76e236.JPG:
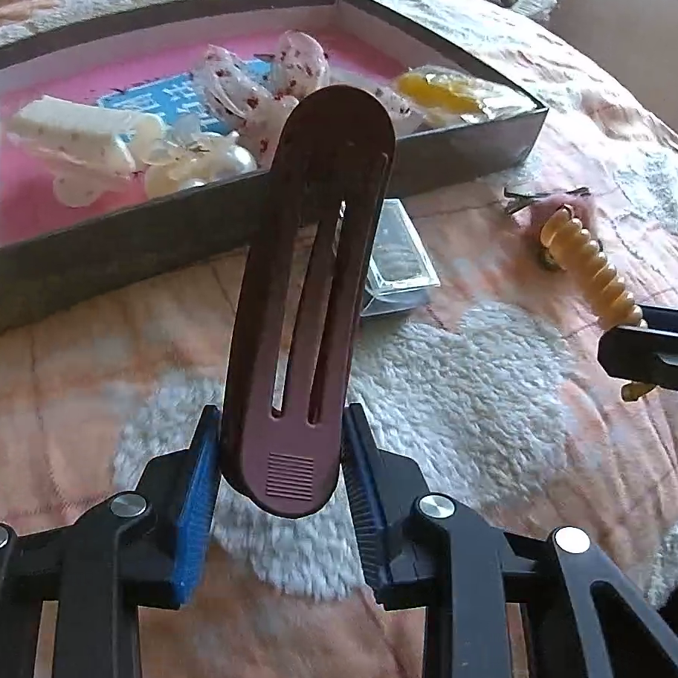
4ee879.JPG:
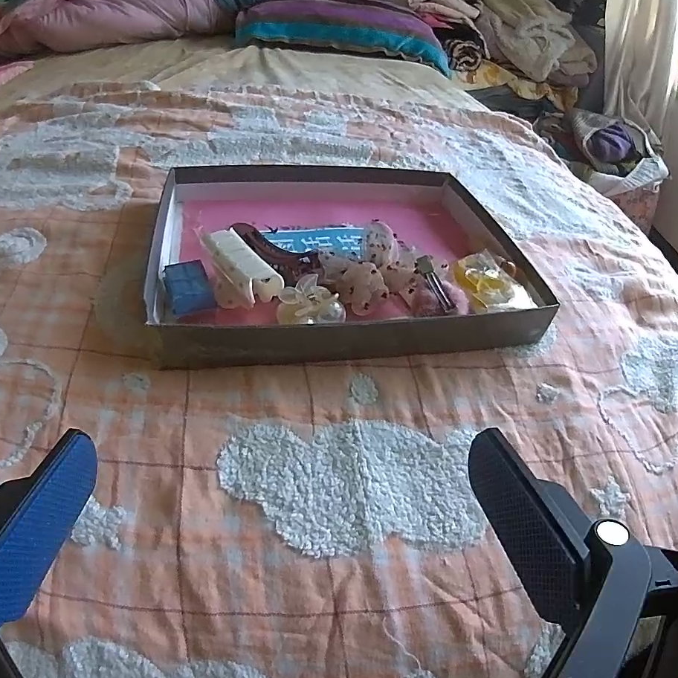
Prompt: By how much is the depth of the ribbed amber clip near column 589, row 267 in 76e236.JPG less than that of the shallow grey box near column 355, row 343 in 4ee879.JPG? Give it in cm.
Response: 15.7 cm

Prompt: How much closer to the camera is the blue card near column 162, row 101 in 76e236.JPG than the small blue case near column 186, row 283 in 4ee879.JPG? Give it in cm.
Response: 7.3 cm

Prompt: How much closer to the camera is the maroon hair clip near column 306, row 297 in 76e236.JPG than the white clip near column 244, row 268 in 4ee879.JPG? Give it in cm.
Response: 19.4 cm

